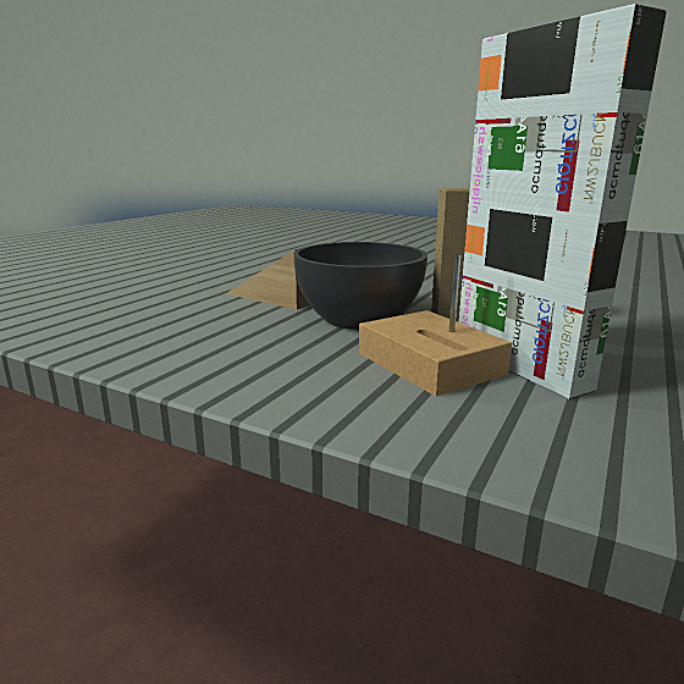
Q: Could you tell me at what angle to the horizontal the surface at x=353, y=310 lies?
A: 59 deg
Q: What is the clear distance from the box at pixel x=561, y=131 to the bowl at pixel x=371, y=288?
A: 43 mm
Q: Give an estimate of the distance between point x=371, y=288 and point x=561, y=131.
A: 163 mm
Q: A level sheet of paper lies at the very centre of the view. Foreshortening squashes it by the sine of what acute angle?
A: 20 deg
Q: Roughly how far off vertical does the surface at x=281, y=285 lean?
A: 0 deg
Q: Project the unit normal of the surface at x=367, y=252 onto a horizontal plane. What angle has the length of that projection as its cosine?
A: 4 deg
